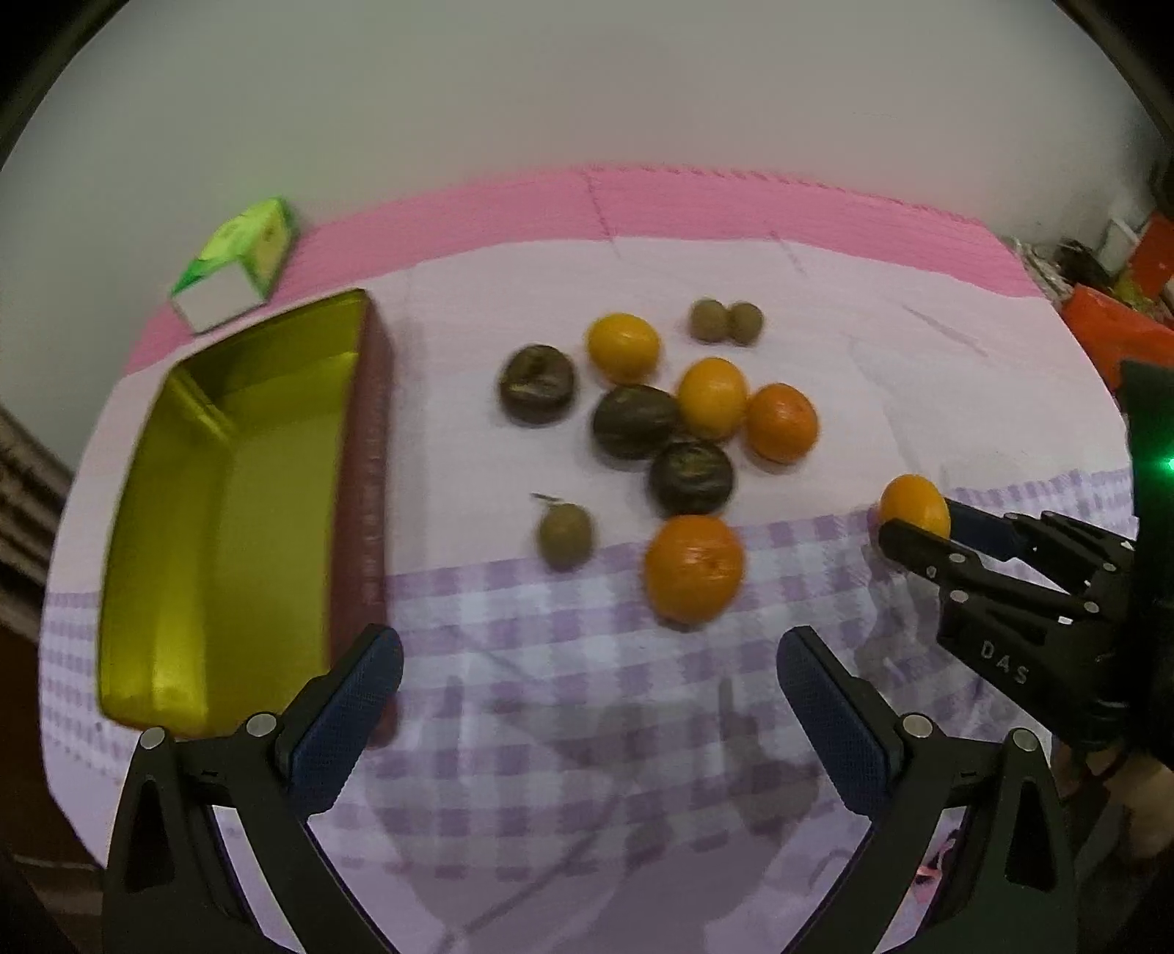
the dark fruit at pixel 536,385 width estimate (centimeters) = 3.8
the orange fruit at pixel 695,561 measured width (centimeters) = 3.7
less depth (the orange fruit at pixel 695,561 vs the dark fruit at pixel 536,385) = orange fruit
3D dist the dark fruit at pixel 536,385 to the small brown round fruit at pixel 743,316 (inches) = 5.1
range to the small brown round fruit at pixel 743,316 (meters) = 0.239
